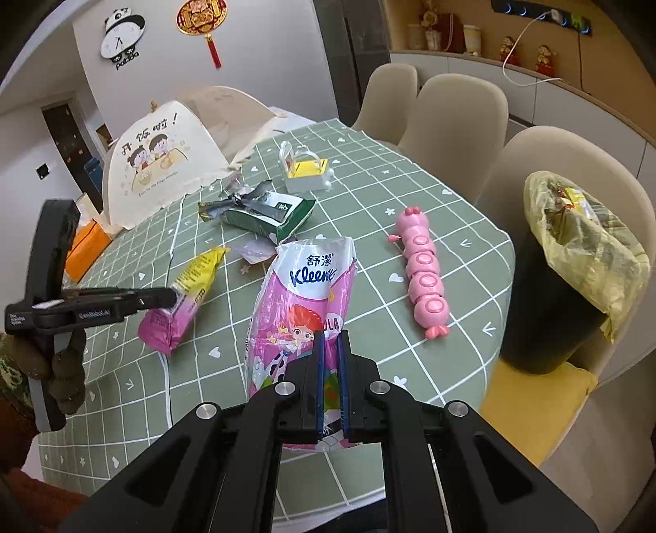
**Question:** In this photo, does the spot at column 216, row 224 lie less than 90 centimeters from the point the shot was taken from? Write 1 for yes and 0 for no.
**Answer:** 1

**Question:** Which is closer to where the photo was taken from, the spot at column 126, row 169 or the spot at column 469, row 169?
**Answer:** the spot at column 126, row 169

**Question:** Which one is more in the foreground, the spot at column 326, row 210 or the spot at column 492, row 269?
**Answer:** the spot at column 492, row 269

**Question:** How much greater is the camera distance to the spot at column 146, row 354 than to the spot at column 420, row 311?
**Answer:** 3.7 centimeters

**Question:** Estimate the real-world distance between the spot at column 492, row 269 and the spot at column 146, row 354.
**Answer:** 41.1 centimeters

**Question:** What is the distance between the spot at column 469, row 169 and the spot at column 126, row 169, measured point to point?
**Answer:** 103.1 centimeters

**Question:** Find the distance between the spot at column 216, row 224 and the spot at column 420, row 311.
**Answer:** 33.3 centimeters

